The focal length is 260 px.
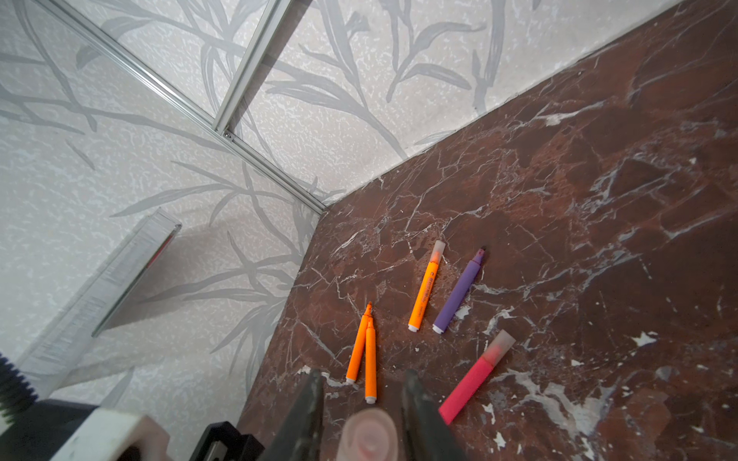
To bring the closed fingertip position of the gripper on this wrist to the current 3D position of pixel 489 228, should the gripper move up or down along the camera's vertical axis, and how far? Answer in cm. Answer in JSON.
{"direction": "up", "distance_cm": 5.6}

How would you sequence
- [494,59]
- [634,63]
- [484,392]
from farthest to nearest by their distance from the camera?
[494,59], [634,63], [484,392]

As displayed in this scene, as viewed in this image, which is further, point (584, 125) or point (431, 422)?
point (584, 125)

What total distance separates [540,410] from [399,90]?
1.791ft

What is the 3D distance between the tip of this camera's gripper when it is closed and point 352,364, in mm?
345

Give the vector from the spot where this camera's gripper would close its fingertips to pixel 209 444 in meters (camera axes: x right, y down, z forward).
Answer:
(-0.092, 0.074, 0.067)

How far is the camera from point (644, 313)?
0.695 feet

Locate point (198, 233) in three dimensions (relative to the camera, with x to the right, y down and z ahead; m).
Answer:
(-0.432, 0.003, 0.698)

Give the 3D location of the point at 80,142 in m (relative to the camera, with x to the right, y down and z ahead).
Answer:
(-0.628, -0.191, 0.585)

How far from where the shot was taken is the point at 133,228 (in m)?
0.614

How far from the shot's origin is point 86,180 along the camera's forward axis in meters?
0.578

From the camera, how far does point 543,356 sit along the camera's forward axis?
0.808 feet

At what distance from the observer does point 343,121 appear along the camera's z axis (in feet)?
2.151

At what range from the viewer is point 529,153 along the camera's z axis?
379 mm

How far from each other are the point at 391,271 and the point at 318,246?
1.167 ft

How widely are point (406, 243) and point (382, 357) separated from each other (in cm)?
18.9

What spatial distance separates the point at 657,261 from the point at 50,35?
1.117 metres

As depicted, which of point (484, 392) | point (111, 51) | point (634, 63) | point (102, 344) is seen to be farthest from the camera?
point (111, 51)

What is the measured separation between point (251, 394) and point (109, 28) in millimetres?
890

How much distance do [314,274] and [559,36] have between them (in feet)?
2.157

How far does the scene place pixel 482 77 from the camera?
490mm

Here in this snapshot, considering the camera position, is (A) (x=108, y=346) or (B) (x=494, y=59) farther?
(A) (x=108, y=346)

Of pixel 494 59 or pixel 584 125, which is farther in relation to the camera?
pixel 494 59

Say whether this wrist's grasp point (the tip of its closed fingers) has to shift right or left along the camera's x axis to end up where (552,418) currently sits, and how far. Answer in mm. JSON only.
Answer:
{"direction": "right", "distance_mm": 165}

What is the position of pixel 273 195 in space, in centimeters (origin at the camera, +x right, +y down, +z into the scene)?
(-28.5, -11.5, 85.9)

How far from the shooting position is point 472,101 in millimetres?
529

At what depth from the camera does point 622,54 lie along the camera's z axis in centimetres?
34.7
